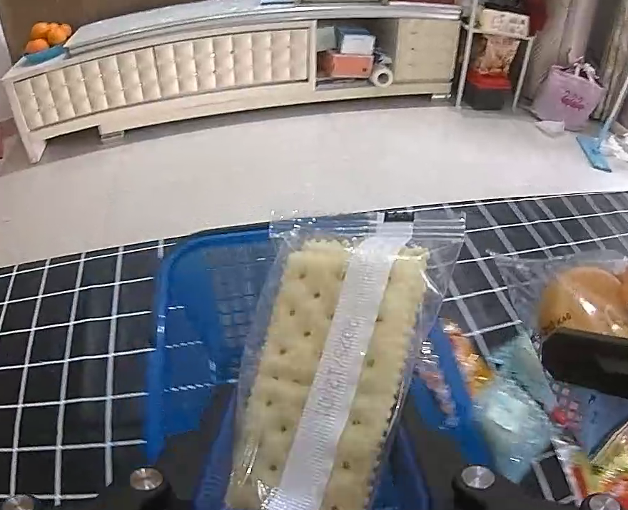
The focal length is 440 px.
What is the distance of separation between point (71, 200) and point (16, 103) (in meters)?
0.491

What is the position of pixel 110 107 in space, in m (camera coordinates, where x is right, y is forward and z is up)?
(-0.749, 1.432, 0.557)

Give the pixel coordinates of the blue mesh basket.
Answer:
[195, 302]

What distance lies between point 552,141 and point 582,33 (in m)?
0.582

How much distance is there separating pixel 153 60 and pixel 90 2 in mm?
518

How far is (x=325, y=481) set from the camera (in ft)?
0.296

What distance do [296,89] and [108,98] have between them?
705mm

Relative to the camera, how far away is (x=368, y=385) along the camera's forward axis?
0.328ft

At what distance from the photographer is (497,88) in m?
1.650

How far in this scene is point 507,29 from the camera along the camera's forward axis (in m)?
1.466

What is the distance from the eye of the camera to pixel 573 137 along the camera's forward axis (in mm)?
1647

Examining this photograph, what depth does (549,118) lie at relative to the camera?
5.501 feet

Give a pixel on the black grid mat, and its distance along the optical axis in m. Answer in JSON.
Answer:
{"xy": [45, 344], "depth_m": 0.391}

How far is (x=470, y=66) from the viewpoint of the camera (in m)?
1.627

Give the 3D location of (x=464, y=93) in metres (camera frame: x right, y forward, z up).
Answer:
(0.645, 1.710, 0.700)

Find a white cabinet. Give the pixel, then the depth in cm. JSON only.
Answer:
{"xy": [230, 66], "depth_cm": 145.9}

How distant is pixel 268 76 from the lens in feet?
5.009

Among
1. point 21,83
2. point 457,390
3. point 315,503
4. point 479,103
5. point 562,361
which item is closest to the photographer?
point 315,503

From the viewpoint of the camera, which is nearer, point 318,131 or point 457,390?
point 457,390

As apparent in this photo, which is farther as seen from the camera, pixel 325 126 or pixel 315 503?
pixel 325 126
